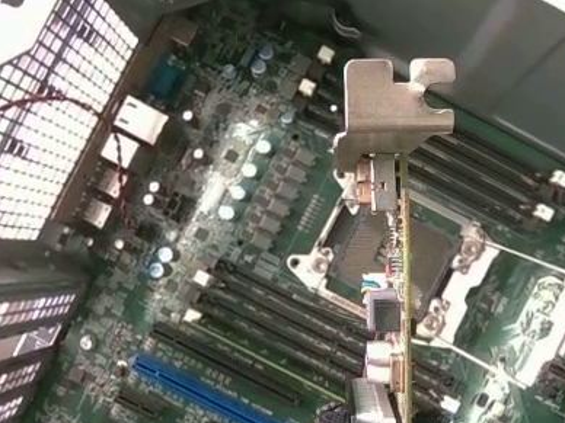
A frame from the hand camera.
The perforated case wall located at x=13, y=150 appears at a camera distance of 24 cm.
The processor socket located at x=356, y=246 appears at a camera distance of 32 cm.
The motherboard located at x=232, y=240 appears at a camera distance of 32 cm.
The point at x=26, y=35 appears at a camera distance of 20 cm.
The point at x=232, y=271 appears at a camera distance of 32 cm.
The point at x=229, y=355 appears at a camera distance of 32 cm.
